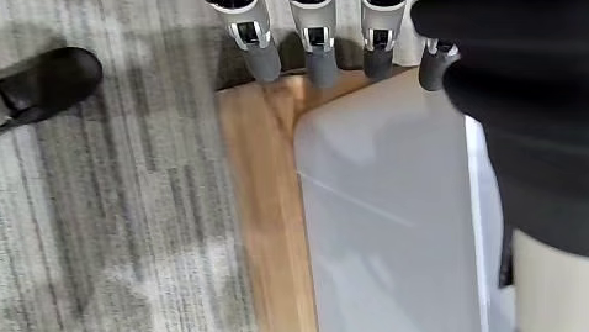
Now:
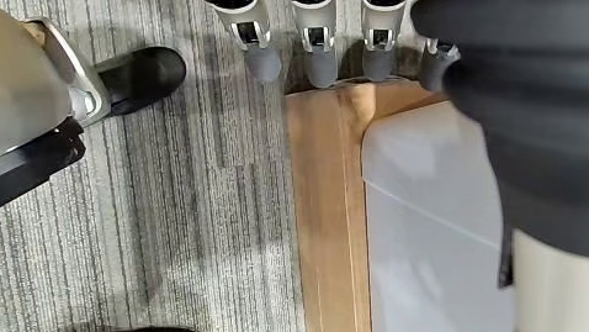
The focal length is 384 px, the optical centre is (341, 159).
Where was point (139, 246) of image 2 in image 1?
[67, 260]
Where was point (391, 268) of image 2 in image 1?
[326, 258]
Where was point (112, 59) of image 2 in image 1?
[17, 64]
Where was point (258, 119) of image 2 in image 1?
[189, 118]
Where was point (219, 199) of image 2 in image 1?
[153, 204]
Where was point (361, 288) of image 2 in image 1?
[302, 280]
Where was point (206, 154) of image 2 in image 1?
[134, 159]
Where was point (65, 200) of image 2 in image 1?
out of view
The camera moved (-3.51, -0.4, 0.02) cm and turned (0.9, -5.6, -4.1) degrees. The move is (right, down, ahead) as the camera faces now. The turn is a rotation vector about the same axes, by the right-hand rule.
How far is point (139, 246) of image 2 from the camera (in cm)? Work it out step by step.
Match in image 1: (67, 260)
Lens distortion: small
Corrected for the turn = (67, 260) rotated by (-0.9, 5.6, 4.1) degrees = (113, 243)
Shift in x = 113 − 139 = -26 px
Pixels from centre = 113 − 341 = -228 px
Depth = (focal length × move right − pixels from centre × move ahead) ÷ shift = (384 × (-3.51) − (-228) × 0.02) ÷ (-26) = (-1347.84 − (-4.56)) ÷ (-26) = -1343.28 ÷ (-26) = 51.7 cm
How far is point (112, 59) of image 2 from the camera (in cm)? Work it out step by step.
Match in image 1: (17, 64)
Lens distortion: small
Corrected for the turn = (17, 64) rotated by (-0.9, 5.6, 4.1) degrees = (84, 57)
Shift in x = 84 − 112 = -28 px
Pixels from centre = 84 − 341 = -257 px
Depth = (focal length × move right − pixels from centre × move ahead) ÷ shift = (384 × (-3.51) − (-257) × 0.02) ÷ (-28) = (-1347.84 − (-5.14)) ÷ (-28) = -1342.7 ÷ (-28) = 48.0 cm
